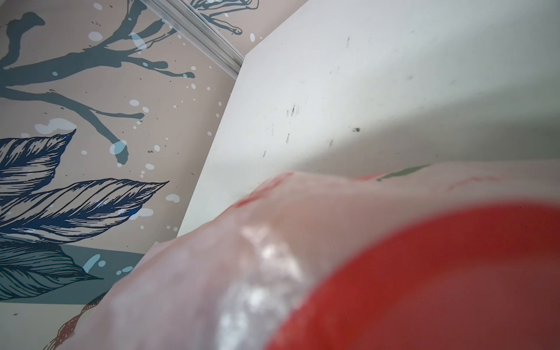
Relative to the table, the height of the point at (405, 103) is 0 millimeters.
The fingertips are 57 millimeters off the table.
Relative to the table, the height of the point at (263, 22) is 17 millimeters.
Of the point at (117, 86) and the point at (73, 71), the point at (73, 71) is higher.
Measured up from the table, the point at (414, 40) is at 0 millimeters.
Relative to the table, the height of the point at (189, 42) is 107 millimeters.
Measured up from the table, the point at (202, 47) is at 81 millimeters.
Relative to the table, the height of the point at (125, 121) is 143 millimeters.
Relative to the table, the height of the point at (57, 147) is 204 millimeters.
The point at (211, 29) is 83 millimeters above the table.
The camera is 135 millimeters above the table.
